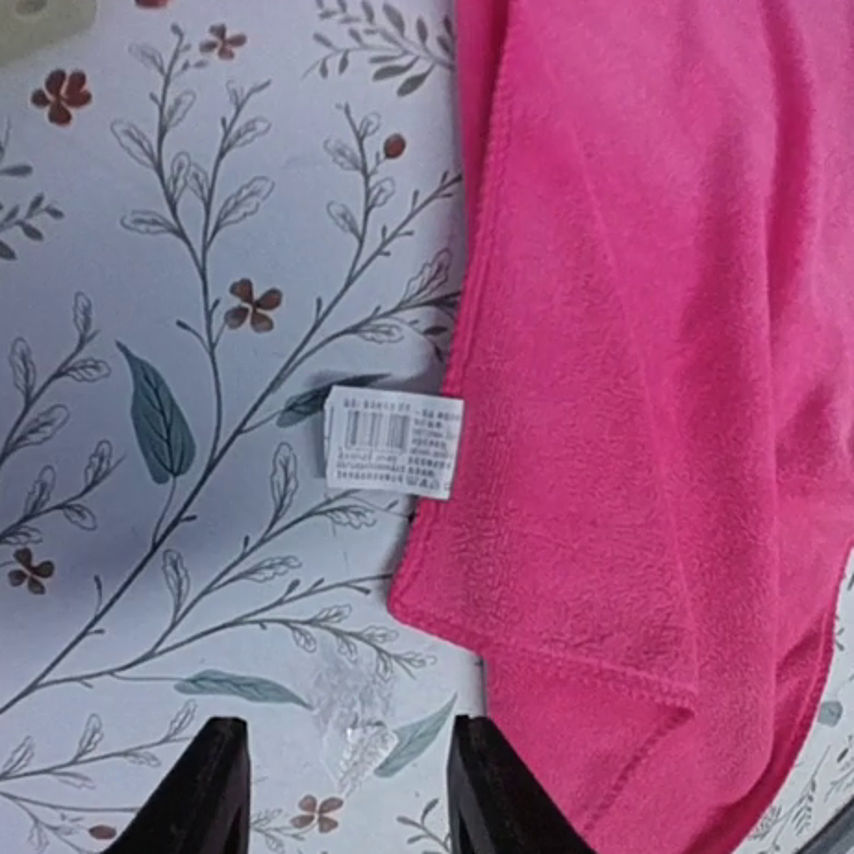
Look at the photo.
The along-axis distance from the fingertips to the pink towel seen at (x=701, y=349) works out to 4 in.
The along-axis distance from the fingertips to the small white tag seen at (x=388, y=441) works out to 3 in.
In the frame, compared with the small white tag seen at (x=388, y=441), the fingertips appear lower.
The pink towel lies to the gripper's right.
